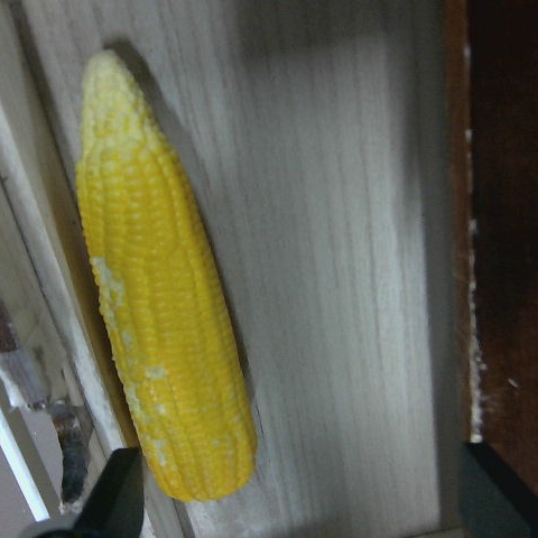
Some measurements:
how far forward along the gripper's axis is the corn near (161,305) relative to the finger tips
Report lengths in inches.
That'd be 1.2 inches.
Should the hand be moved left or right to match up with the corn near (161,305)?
It's left for the corn near (161,305).
